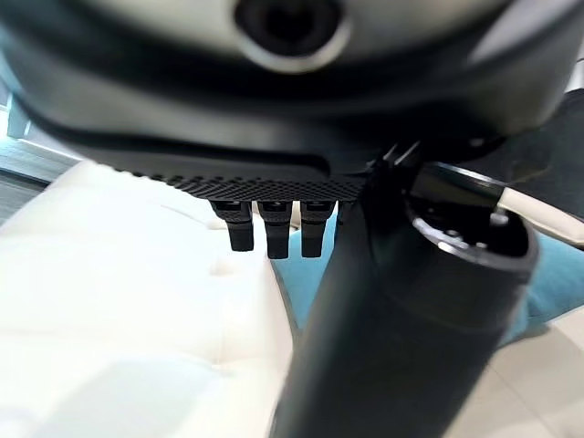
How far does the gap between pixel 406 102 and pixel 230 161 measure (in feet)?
0.121

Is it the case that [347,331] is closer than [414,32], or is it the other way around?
[414,32]

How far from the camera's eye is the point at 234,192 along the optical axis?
0.084m

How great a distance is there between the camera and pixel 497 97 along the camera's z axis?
1.89 inches

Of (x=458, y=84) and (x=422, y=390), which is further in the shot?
(x=422, y=390)

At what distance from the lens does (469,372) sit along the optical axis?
7.0 cm

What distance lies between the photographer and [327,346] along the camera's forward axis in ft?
0.252

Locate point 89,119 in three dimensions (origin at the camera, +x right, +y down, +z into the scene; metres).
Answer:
(-0.039, -0.020, 0.051)

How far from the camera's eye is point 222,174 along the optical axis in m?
0.068

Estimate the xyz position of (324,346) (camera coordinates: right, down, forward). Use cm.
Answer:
(0.5, 3.3, 7.7)

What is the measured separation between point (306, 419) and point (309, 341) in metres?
0.026

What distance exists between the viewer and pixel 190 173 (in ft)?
0.219

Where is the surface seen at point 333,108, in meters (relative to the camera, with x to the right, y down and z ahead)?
(0.005, -0.021, 0.049)

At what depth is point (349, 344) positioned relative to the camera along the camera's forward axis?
2.81 inches

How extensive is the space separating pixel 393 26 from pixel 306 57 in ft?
0.044

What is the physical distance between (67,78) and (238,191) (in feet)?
0.147

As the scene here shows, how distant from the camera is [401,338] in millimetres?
63

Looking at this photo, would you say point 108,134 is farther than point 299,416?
No

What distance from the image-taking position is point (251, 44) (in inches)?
1.64

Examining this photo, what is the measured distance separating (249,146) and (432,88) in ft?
0.114

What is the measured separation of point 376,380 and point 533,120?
2.74 inches
